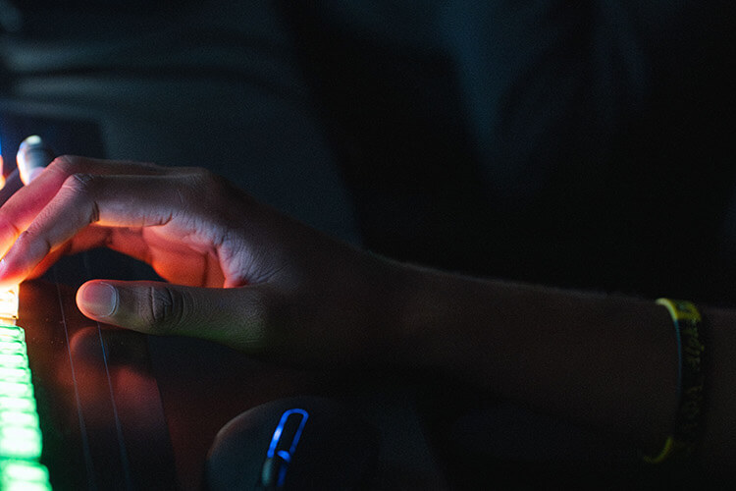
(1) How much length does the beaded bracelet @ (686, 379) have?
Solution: 63 millimeters.
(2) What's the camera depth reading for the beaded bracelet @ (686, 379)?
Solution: 643 millimeters.
